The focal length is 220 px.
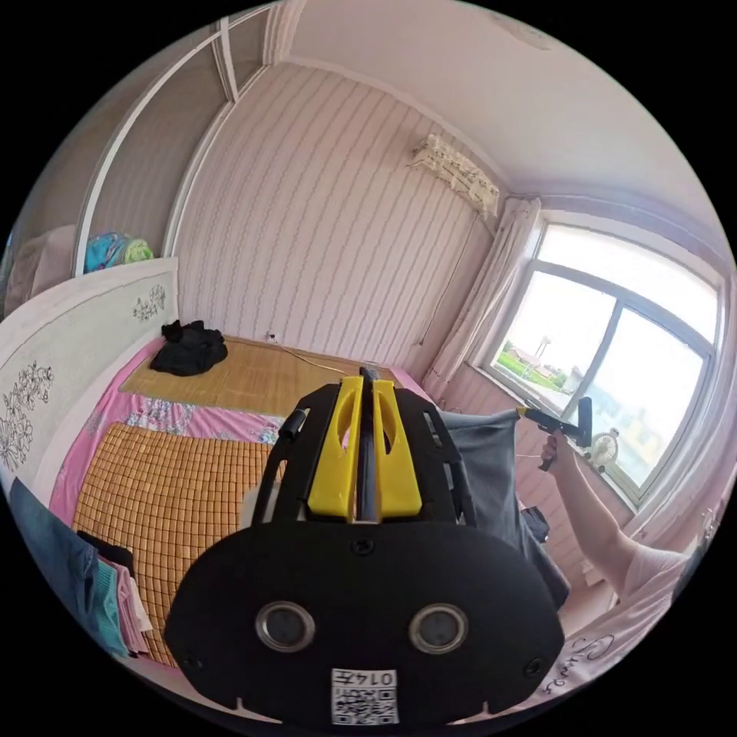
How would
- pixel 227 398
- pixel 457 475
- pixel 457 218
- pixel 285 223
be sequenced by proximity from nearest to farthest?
1. pixel 457 475
2. pixel 227 398
3. pixel 285 223
4. pixel 457 218

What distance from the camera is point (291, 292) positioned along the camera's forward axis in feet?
3.972

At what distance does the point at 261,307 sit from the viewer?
1.180 m

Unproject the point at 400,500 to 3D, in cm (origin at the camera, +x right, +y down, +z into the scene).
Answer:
(0.9, 3.9, 6.2)

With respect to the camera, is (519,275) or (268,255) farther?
(519,275)

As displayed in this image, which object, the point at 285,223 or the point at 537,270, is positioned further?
the point at 537,270

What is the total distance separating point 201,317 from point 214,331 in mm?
146

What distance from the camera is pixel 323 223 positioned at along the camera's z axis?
1077 mm

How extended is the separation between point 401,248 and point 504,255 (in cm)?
89.1

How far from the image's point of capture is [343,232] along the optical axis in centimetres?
114.5

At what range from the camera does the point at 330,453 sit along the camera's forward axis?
76 mm

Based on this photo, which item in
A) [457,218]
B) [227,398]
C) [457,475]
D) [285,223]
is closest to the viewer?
[457,475]

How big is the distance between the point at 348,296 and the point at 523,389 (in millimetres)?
1501

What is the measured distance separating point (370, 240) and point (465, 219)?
2.762ft

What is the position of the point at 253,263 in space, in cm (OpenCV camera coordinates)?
(-67.9, -65.2, 104.3)

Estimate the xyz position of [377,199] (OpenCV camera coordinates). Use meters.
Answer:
(0.041, -1.114, 1.096)

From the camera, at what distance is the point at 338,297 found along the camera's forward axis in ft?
4.399

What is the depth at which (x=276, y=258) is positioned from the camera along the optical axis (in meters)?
1.080

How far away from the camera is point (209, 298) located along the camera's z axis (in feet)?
3.347

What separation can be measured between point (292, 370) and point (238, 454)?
0.657 metres

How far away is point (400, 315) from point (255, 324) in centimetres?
102.3

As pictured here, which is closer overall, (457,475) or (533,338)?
(457,475)

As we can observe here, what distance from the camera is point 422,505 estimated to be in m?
0.061
